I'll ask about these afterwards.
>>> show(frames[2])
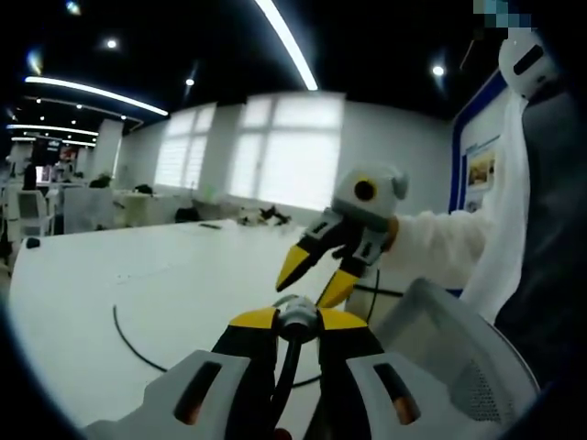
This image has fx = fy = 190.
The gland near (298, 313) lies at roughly 0.10 m from the camera.
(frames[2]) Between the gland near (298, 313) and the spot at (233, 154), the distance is 3.07 m.
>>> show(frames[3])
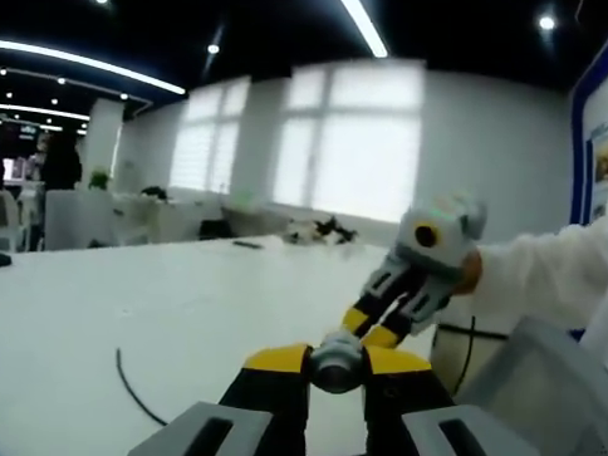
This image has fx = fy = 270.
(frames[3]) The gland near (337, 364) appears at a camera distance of 0.09 m.
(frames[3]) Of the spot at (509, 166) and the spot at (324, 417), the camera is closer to the spot at (324, 417).
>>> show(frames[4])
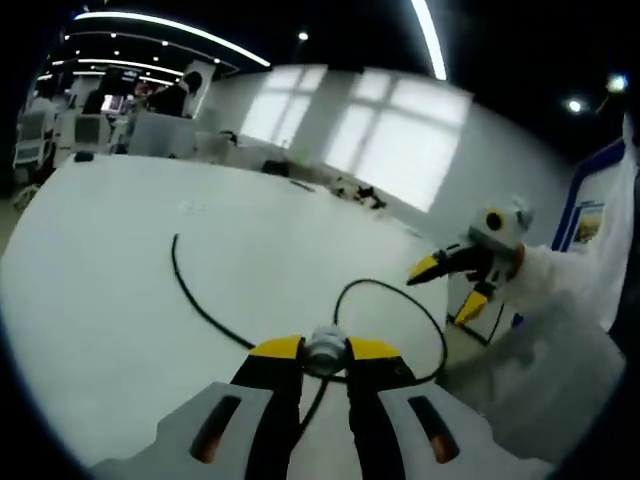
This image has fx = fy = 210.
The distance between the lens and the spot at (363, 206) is 1.73 m.
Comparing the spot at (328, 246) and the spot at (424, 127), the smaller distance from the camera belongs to the spot at (328, 246).
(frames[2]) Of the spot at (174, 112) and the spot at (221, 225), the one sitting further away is the spot at (174, 112).
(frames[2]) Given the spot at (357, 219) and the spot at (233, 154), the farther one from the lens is the spot at (233, 154).
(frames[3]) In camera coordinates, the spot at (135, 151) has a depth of 4.63 m.
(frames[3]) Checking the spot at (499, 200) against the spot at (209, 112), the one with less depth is the spot at (499, 200).
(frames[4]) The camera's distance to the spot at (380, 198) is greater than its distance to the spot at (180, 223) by 2.11 m.
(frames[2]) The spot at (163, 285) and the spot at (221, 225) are 1.04 m apart.
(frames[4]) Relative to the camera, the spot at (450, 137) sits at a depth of 1.92 m.
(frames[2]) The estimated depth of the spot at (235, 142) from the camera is 2.77 m.
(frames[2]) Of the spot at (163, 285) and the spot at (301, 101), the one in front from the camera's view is the spot at (163, 285).
